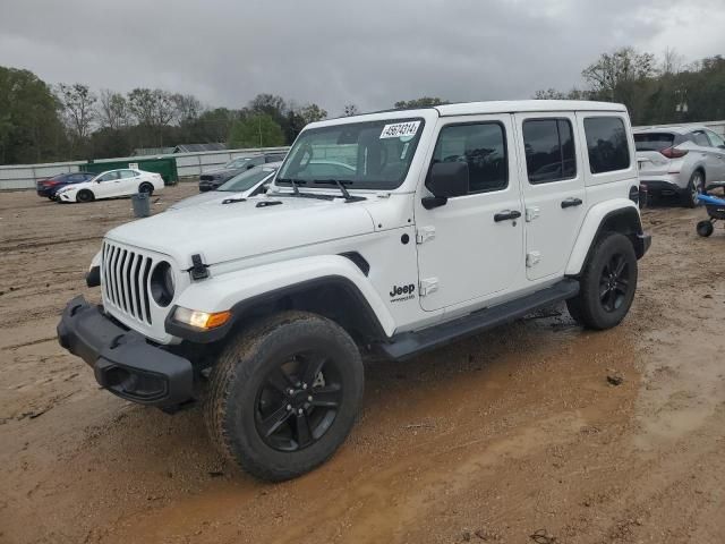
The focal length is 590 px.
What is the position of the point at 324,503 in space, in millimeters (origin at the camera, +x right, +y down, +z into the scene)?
(-198, 1208, 3096)

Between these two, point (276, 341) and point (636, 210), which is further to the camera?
point (636, 210)

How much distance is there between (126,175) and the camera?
26.9 metres

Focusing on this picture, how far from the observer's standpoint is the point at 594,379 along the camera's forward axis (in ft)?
14.7

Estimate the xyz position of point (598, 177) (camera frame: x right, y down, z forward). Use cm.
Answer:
(202, -81, 508)

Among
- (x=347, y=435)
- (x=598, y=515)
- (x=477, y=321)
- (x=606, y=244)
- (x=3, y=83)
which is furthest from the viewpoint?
(x=3, y=83)

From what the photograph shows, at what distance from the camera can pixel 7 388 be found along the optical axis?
16.0 feet

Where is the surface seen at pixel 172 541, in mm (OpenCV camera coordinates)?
(-919, 1303, 2875)

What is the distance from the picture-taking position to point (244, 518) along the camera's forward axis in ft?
9.87

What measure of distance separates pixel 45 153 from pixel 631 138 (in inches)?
2564

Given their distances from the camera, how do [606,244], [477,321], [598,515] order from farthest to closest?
[606,244] → [477,321] → [598,515]

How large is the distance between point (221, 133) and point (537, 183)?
254 feet

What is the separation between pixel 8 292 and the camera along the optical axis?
854cm

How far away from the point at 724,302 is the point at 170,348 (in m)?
5.68

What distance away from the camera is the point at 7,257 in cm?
1178

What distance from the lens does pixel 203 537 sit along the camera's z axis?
9.46ft

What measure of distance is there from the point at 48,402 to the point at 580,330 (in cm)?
456

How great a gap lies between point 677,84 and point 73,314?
52.6m

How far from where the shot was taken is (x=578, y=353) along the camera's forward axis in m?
4.99

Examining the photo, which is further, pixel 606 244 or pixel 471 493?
pixel 606 244

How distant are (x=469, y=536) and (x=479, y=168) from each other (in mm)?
2399

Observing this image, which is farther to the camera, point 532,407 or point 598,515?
point 532,407

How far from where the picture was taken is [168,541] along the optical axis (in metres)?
2.88
